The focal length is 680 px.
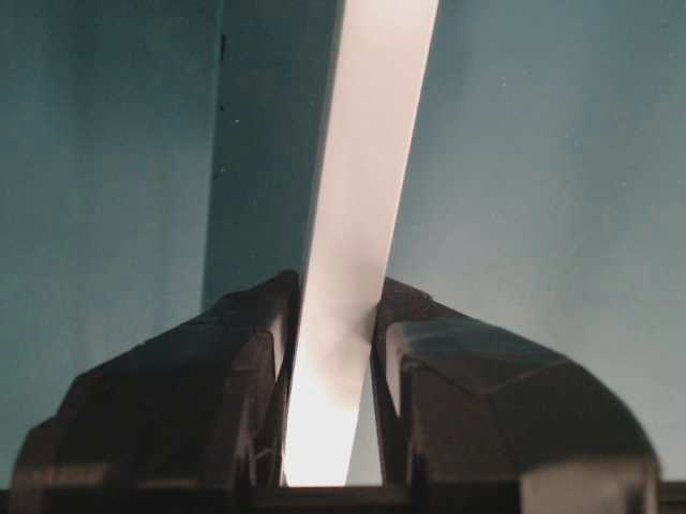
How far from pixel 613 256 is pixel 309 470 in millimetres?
113

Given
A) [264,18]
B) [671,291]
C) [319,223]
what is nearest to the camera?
[319,223]

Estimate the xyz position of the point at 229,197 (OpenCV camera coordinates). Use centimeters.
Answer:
(-2.8, -1.5, 18.9)

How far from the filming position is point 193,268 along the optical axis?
0.653ft

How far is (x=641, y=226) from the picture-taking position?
19.6 centimetres

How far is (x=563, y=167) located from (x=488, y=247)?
3.1 centimetres

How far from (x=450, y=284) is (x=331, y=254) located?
86 mm

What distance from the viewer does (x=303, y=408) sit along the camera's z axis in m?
0.14

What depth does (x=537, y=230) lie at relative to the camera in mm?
199

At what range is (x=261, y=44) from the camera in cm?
16.9

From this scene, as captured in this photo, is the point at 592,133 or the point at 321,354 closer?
the point at 321,354

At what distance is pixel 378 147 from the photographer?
0.12 metres

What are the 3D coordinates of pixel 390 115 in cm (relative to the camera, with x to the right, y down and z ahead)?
(1.0, -2.4, 11.8)

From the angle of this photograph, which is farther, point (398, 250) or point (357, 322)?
point (398, 250)

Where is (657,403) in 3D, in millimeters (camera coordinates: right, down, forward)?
(105, 48, 217)

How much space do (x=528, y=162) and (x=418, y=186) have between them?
0.03m

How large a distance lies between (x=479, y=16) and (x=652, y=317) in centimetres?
10.5

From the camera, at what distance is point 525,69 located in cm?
18.1

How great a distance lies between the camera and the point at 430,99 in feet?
0.60

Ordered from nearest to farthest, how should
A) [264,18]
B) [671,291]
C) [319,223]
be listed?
1. [319,223]
2. [264,18]
3. [671,291]

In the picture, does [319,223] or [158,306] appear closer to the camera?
[319,223]

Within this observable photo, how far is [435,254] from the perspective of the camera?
0.20 meters

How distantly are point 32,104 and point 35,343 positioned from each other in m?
0.07
